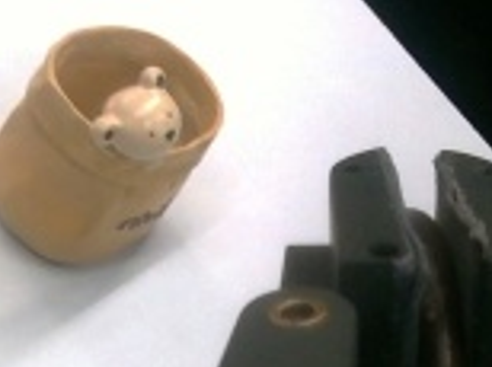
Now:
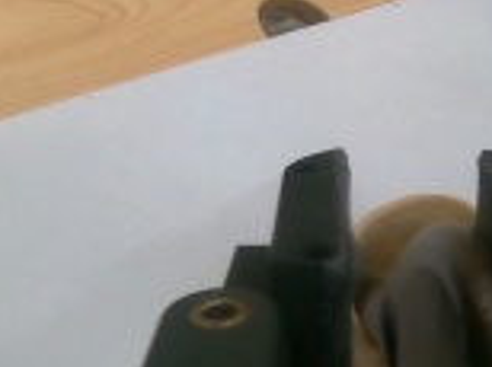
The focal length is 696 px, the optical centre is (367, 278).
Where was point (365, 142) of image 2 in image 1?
hidden
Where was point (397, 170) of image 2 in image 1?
hidden
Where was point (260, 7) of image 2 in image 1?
out of view
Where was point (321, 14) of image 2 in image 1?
out of view
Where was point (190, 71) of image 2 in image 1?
out of view
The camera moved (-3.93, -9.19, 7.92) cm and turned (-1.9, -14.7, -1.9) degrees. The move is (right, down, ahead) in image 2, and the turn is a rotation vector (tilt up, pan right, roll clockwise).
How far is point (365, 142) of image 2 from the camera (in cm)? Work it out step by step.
Match in image 1: hidden, so can't triangulate
Depth ≈ 34.1 cm
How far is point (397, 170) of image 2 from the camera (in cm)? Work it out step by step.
Match in image 1: hidden, so can't triangulate
Depth ≈ 34.1 cm
